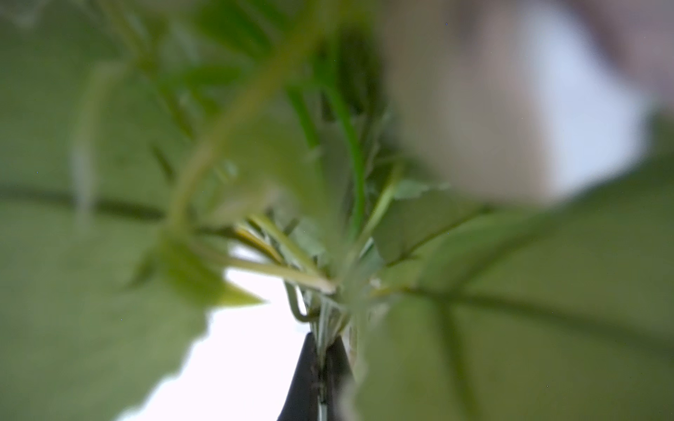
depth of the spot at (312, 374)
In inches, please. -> 2.8
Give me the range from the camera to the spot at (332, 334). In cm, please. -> 7.4
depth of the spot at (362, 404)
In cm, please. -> 6.5
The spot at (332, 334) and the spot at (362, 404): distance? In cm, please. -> 1.8
